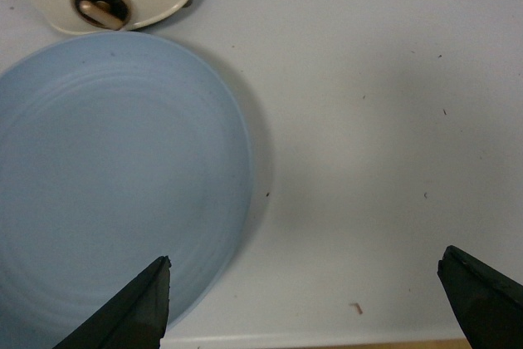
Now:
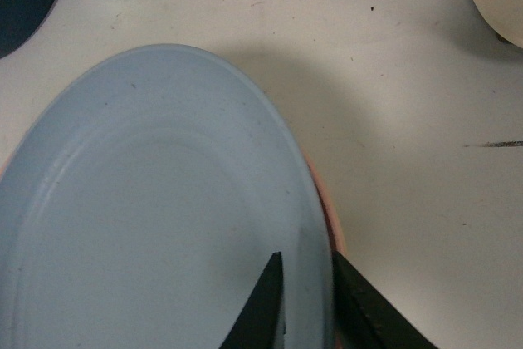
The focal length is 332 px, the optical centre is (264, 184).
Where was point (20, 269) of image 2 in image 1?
out of view
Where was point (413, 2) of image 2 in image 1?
[27, 11]
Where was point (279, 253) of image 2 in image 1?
on the gripper
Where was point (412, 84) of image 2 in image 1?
[16, 55]
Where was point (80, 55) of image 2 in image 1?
out of view
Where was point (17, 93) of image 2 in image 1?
out of view
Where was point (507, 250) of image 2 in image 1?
[40, 136]
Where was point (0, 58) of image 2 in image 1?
out of view
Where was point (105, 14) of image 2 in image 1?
out of view
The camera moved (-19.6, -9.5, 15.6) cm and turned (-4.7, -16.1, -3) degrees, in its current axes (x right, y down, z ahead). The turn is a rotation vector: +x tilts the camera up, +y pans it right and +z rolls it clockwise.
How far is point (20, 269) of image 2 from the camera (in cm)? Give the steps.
Same point in image 1: out of view, so can't triangulate
Depth by eye ≈ 19.0 cm
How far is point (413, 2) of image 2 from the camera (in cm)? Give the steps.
Same point in image 1: (27, 11)
Lens distortion: small
Without the rotation = (27, 11) rotated by (4.7, 16.1, 3) degrees = (149, -7)
Disparity in x = 149 - 413 = -264 px
Pixels from centre = 149 - 264 = -115 px
Depth = (focal length * move right - pixels from centre * move ahead) / disparity = (332 * (-19.6) - (-115) * 15.6) / (-264) = (-6507.2 - (-1794)) / (-264) = -4713.2 / (-264) = 17.9 cm
